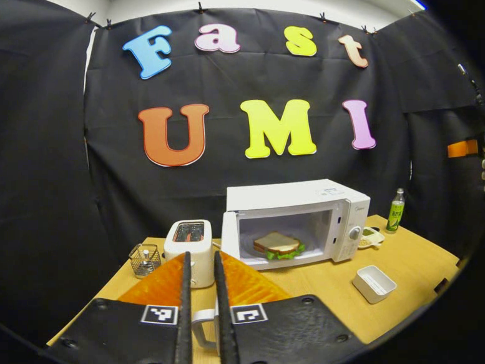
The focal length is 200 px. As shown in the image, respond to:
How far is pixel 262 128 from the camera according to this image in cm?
83.0

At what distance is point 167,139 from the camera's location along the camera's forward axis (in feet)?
2.441

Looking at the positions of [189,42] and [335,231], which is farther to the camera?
[189,42]

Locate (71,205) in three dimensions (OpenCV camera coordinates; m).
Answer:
(-0.630, 0.120, 0.542)

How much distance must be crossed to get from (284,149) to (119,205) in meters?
0.775

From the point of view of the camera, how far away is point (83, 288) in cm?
52.3

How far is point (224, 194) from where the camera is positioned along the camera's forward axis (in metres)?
0.826

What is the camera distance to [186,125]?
75.5cm

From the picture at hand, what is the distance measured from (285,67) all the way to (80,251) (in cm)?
130.5

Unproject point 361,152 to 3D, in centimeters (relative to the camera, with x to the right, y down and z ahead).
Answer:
(62.8, -15.7, 89.5)

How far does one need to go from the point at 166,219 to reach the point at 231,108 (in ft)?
1.976

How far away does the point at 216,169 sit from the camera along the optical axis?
2.654 ft

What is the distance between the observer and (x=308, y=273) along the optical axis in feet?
1.639

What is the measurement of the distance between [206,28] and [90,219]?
1146 mm

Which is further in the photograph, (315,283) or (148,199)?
(148,199)

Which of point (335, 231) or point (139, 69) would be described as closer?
point (335, 231)

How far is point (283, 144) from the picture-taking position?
33.81 inches
